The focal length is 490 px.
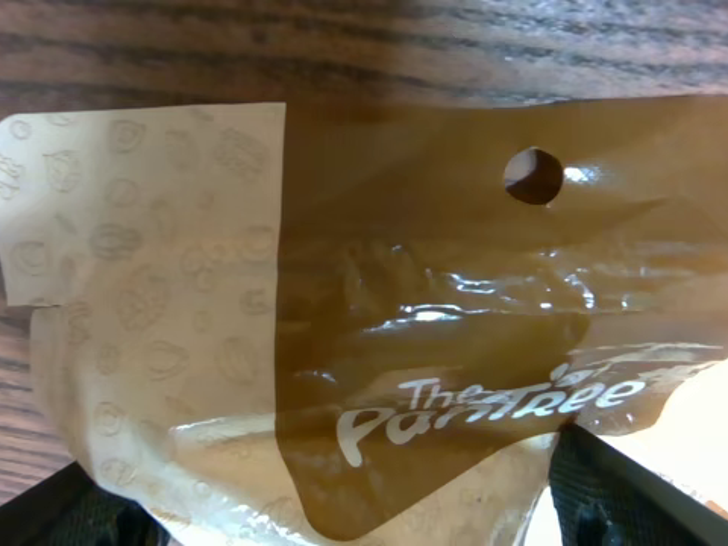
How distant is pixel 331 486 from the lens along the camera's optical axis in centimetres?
7.8

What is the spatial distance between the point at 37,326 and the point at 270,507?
48mm

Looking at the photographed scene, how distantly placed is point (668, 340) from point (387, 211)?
50 mm

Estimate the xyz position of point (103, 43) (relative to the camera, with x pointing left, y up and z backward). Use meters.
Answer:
(0.035, 0.031, -0.065)

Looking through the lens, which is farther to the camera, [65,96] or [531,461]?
[531,461]

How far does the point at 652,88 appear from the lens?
0.068 metres

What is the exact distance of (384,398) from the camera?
78 mm

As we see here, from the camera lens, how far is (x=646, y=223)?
7.4 cm

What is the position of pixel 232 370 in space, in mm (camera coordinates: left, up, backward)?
(20, -15, -73)

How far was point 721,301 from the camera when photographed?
0.258 ft

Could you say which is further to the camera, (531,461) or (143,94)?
(531,461)

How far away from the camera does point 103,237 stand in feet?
0.234

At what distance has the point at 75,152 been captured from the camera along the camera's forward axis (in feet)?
0.228

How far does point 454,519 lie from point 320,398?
0.033 metres

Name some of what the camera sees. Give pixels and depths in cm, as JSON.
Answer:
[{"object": "tan snack bag", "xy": [375, 304], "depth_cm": 7.4}, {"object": "wooden table", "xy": [328, 44], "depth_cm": 6.6}]

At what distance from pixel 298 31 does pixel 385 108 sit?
0.015 metres

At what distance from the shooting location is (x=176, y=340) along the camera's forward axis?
7.1 cm
